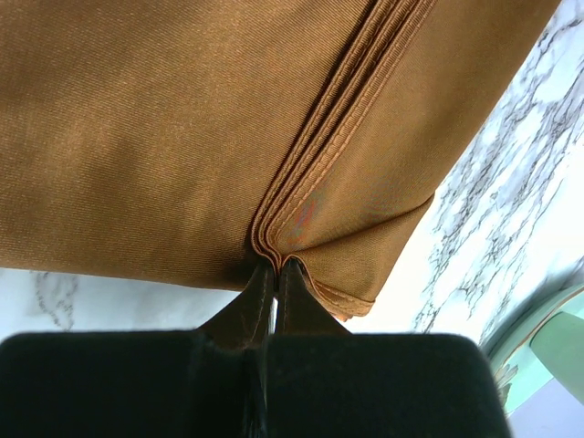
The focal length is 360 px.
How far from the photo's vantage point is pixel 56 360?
32 millimetres

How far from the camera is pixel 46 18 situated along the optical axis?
8.3 centimetres

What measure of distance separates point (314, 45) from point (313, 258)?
84mm

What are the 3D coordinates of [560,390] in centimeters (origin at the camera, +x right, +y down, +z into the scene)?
(38.0, 24.1, 50.5)

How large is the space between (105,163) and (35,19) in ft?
0.123

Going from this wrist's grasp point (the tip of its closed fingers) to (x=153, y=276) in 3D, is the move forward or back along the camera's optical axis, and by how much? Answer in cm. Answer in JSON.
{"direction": "back", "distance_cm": 2.2}

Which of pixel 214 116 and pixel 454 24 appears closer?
pixel 214 116

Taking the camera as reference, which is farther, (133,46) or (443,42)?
(443,42)

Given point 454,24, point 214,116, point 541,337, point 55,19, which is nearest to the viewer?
point 55,19

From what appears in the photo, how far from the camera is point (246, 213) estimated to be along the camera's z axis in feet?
0.440

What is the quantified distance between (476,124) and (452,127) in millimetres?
15

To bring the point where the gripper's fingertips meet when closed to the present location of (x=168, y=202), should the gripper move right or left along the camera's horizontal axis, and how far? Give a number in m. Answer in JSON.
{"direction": "left", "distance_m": 0.036}

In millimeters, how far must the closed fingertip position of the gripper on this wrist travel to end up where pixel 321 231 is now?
24

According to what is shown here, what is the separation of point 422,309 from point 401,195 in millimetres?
109

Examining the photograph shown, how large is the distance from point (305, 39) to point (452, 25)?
0.061 metres

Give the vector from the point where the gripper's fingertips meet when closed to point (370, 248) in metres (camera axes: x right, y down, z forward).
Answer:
(0.041, -0.007, 0.019)

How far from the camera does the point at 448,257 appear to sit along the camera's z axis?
0.222 metres

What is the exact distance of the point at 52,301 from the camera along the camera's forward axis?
118mm

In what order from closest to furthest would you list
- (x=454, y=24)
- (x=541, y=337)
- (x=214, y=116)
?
(x=214, y=116)
(x=454, y=24)
(x=541, y=337)

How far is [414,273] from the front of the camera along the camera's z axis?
0.213 meters

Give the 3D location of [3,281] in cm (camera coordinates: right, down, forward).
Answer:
(-8.9, 1.8, 10.8)

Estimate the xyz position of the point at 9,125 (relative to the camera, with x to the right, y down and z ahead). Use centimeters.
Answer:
(-7.2, -2.4, 8.9)

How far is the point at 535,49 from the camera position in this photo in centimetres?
16.6

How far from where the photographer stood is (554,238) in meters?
0.284

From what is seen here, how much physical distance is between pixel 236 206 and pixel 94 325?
0.222 ft

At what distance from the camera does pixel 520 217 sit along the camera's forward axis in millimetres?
240
